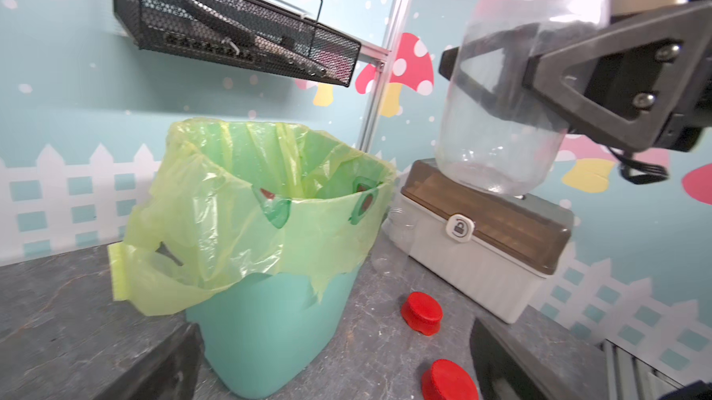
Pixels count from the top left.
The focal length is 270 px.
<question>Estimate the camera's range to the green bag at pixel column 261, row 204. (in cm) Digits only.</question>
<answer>19.1</answer>
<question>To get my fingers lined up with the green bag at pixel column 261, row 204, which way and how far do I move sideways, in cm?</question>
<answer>5.1 to the left</answer>
